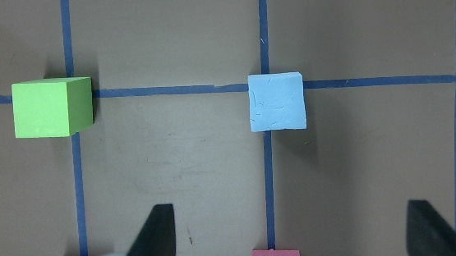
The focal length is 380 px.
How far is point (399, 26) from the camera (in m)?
0.467
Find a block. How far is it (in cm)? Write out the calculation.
Pixel: (51, 107)
Edge pixels: (51, 79), (54, 136)
Size in the image = sqrt((54 - 51)^2 + (136 - 79)^2) = 57 px
Real size ≈ 6.3 cm
Distance from the camera = focal length * real size / size in the image = 380 * 6.3 / 57 = 42.0 cm
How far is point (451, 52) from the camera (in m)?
0.469
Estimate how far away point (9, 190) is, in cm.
48.1
